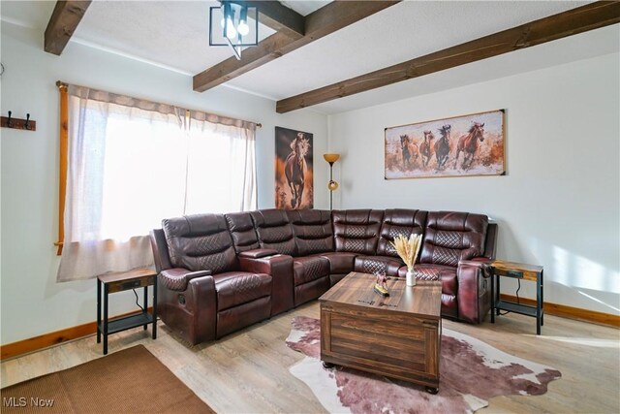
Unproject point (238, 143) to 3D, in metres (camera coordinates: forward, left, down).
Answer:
(3.94, 0.91, -0.81)

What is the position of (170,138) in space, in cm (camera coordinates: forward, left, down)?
(330, 149, -74)

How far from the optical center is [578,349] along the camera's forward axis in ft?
8.27

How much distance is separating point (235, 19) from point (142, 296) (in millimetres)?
2719

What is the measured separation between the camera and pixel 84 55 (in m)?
2.76

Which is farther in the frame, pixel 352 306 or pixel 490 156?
pixel 490 156

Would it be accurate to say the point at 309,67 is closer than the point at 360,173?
Yes

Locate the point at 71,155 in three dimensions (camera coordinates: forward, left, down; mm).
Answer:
(2654, 2061, -443)

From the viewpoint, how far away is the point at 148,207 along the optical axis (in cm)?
313

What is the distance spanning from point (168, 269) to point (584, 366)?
3481mm

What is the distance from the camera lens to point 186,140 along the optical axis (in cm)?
341

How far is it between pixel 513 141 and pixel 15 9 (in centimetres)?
478

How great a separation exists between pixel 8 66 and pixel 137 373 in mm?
2557

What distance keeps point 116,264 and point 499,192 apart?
425cm

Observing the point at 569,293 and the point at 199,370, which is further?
the point at 569,293

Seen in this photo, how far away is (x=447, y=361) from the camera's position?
7.61ft

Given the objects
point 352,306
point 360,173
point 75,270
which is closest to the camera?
point 352,306

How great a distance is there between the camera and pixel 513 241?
3.58m

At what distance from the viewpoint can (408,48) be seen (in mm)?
2902

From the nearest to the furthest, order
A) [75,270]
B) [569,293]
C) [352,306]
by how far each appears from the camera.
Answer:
[352,306] < [75,270] < [569,293]

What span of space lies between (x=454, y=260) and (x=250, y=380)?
2.50m

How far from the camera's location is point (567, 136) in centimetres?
325

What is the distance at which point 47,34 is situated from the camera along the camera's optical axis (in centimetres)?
243
